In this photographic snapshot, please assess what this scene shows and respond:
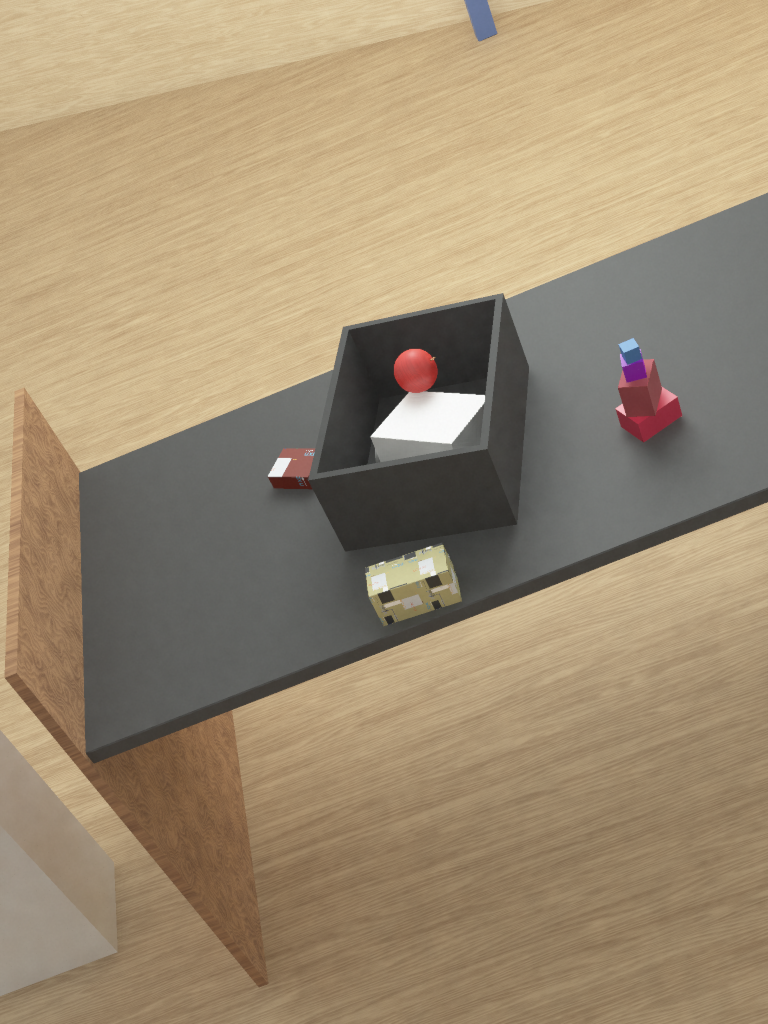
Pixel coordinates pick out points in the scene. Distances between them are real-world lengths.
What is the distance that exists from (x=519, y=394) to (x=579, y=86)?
2.683m

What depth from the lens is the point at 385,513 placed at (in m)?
2.300

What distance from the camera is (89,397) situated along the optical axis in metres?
4.450

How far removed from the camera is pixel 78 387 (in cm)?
451.5

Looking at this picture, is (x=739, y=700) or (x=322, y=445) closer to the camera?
(x=322, y=445)

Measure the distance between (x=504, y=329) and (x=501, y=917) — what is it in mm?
1100

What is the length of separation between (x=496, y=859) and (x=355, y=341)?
3.409ft

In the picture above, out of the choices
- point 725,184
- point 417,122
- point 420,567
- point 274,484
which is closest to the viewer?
point 420,567

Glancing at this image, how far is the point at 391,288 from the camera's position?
4303mm

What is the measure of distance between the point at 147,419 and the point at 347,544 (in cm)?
202.3

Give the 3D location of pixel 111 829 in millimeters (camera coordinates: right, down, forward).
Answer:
(-606, 706, 3142)

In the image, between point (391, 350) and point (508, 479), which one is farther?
point (391, 350)

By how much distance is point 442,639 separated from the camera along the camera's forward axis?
3207 millimetres

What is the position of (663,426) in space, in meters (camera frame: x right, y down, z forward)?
(0.459, -0.140, 2.322)

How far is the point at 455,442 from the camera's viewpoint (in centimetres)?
228.3

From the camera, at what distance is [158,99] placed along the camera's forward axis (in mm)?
5926

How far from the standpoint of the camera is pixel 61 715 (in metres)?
2.210
